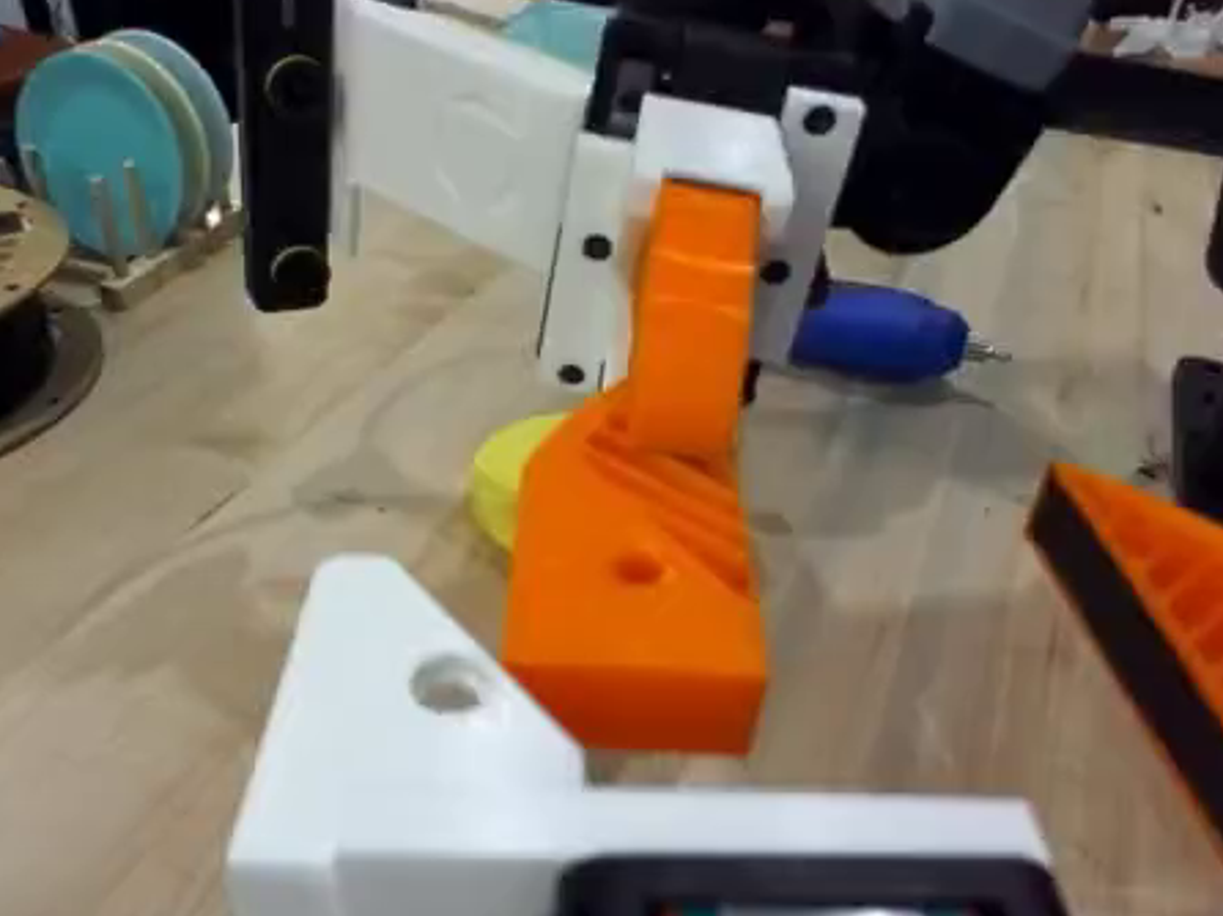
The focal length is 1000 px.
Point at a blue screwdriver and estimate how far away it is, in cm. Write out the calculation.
Pixel: (887, 335)
Edge pixels: (895, 382), (913, 293)
Apparent span = √((913 − 895)² + (382 − 293)²) = 91 px
True span ≈ 4.6 cm
Depth = focal length × true span / apparent span = 1000 × 4.6 / 91 = 50.5 cm
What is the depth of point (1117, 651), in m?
0.18
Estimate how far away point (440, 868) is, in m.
0.12
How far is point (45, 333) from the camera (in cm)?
50.5
